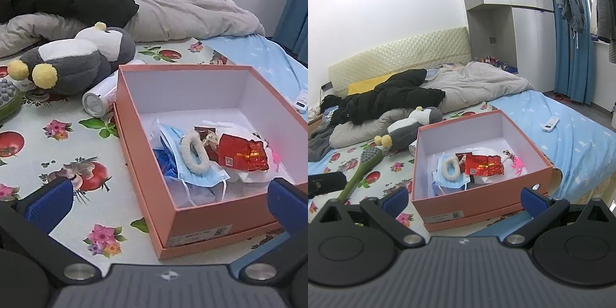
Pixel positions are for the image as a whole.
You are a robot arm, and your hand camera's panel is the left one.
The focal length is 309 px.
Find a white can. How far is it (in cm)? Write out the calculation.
Location: (98, 97)
Opposite edges: (96, 84), (111, 105)
Size in the image = √((111 - 96)² + (105 - 84)²) = 26 px
Physical size ≈ 5.4 cm
Depth = focal length × physical size / size in the image = 309 × 5.4 / 26 = 64.2 cm
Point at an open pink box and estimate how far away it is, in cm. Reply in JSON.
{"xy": [258, 212], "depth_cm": 39.6}
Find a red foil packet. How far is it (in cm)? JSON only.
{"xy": [244, 156], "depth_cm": 50.2}
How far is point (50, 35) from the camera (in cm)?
77.6
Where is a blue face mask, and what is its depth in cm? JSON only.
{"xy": [196, 176], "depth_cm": 46.4}
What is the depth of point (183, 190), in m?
0.451
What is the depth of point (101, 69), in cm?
66.9
